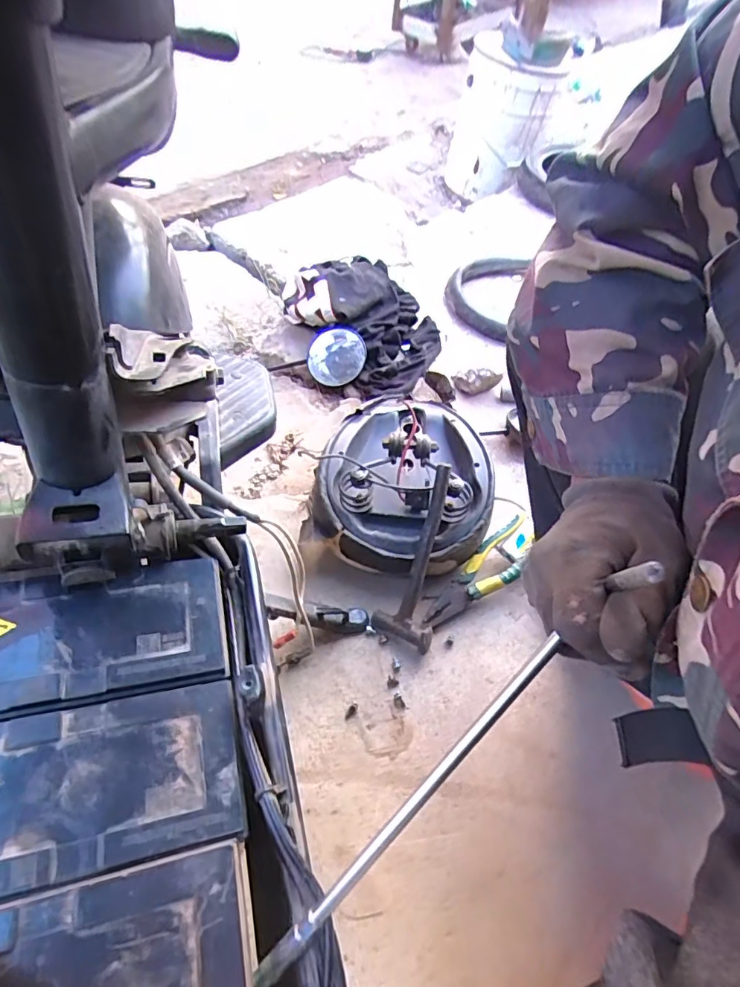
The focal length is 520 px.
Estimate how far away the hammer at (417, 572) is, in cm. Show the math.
Edge pixels: (442, 464), (421, 654)
Actual span parallel to the image plane ≈ 22.9 cm
Apparent span = √((442 - 421)² + (654 - 464)²) = 191 px
Distance from the camera = focal length · actual span / apparent span = 520 · 22.9 / 191 = 62.3 cm
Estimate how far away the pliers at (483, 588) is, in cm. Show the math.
Edge pixels: (525, 514), (427, 626)
Actual span parallel to the image plane ≈ 18.4 cm
Apparent span = √((525 - 427)² + (626 - 514)²) = 149 px
Distance from the camera = focal length · actual span / apparent span = 520 · 18.4 / 149 = 64.2 cm
